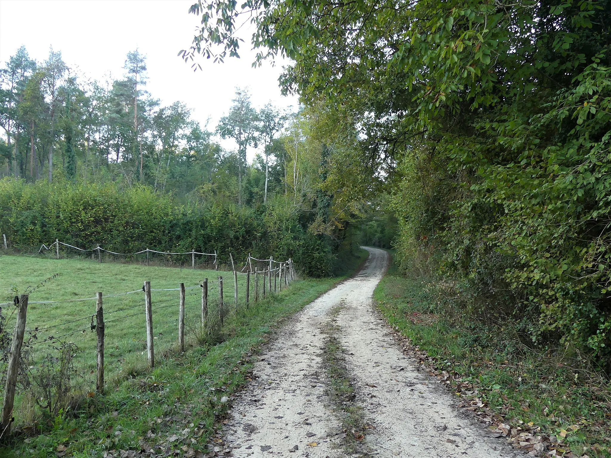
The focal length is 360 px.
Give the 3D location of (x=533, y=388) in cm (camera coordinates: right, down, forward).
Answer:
(340, 239, 533)

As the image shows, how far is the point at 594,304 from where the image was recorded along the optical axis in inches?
202

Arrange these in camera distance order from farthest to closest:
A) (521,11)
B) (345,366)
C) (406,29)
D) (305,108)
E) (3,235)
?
(3,235) > (305,108) > (406,29) > (345,366) > (521,11)

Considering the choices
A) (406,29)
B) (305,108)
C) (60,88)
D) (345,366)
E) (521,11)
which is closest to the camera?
(521,11)

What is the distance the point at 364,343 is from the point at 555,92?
19.7 feet

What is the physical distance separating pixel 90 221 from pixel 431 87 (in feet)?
91.1

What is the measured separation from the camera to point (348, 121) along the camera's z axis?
1062 centimetres

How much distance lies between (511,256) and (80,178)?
3723 cm

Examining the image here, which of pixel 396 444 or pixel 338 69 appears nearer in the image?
pixel 396 444

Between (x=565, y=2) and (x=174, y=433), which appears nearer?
(x=174, y=433)

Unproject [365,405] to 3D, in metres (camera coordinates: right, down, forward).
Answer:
(0.81, 2.40, 4.86)

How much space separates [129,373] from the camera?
6.09m

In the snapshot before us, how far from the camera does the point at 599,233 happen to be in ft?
15.8

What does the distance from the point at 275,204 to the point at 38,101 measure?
28881mm

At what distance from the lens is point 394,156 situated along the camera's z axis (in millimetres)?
10688

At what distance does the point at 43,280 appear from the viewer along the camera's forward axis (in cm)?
1543

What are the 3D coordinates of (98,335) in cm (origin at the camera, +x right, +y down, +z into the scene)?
(-310, 160, 536)

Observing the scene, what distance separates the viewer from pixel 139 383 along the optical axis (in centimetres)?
555

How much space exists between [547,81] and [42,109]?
45936mm

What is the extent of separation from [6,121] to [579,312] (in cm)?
5205

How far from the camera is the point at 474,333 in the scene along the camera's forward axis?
26.1ft

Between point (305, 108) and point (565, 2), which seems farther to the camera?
point (305, 108)

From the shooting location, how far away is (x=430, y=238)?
1123 centimetres
